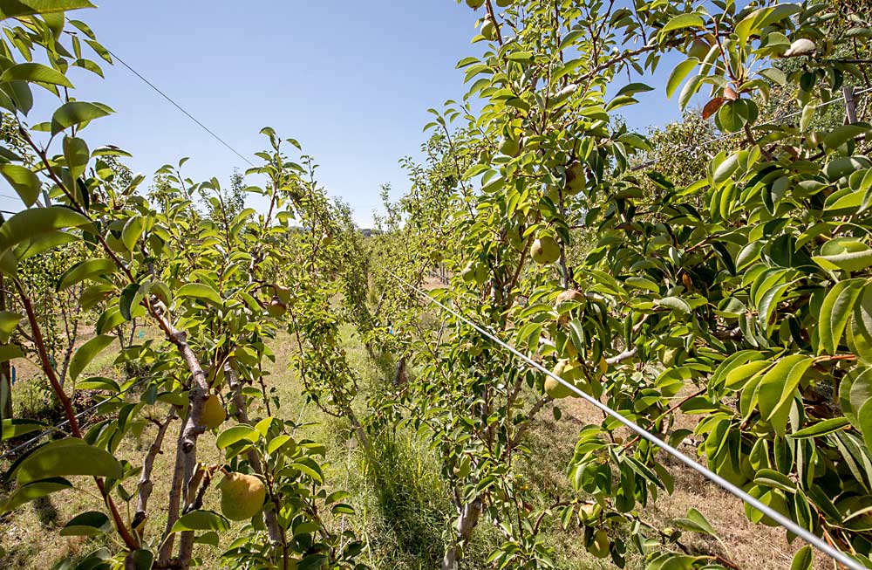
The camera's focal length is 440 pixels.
Query: I want to know how far the green leaf at x=67, y=462 is from the camera. Use mm. Roughly is fine.
Result: 336
Query: In terms of distance from the camera, does the point at x=4, y=3 exceed the point at x=786, y=373?
Result: No
Query: Checking: how far is the point at x=62, y=455 from my camera right now? Use mm. Roughly is fine.
Result: 334
Query: What depth would a depth sensor at the camera report for the point at x=854, y=296? Use mm. Roughly is fine.
Result: 340
